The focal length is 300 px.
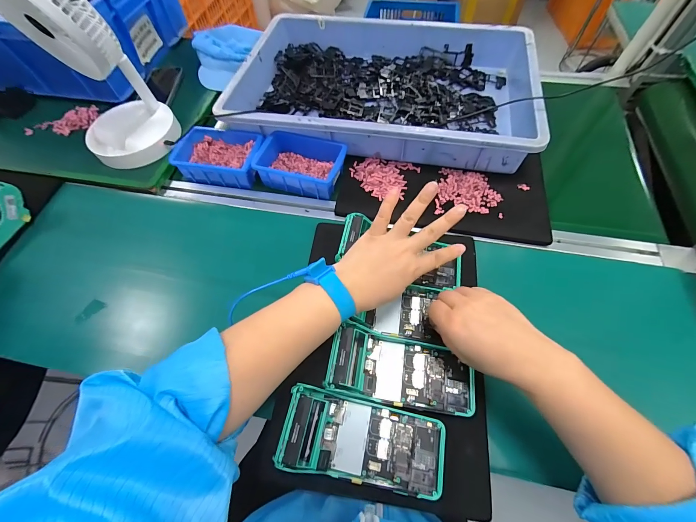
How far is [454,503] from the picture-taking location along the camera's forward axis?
0.989 feet

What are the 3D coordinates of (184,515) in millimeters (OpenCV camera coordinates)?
(-107, 166, 195)

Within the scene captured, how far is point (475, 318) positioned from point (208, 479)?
263 mm

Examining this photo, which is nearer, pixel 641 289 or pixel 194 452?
pixel 194 452

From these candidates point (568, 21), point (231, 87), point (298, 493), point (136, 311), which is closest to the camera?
point (298, 493)

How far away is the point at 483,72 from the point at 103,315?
981mm

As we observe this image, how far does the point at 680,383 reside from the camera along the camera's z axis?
40.5 cm

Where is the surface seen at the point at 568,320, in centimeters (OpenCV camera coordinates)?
(40.7, 11.0, 54.9)

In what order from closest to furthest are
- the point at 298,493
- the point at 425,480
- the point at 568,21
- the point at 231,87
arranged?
the point at 425,480 → the point at 298,493 → the point at 231,87 → the point at 568,21

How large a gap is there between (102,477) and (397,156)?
0.525 m

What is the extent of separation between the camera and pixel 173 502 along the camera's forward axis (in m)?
0.194

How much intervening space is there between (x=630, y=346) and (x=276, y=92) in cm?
78.1

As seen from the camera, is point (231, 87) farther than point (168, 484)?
Yes

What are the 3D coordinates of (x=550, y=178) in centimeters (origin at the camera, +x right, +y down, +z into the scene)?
(58.0, -23.7, 85.3)

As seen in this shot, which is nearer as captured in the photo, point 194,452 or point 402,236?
point 194,452

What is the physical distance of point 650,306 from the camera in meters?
0.442

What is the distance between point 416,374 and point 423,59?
0.658m

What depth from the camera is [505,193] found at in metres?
0.499

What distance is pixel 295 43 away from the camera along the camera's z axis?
68.5 centimetres

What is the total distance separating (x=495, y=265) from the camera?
25.68 inches

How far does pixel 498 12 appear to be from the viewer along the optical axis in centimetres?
176.7

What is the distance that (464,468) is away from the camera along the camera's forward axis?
31.8 centimetres

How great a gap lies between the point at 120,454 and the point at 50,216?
21.93 inches
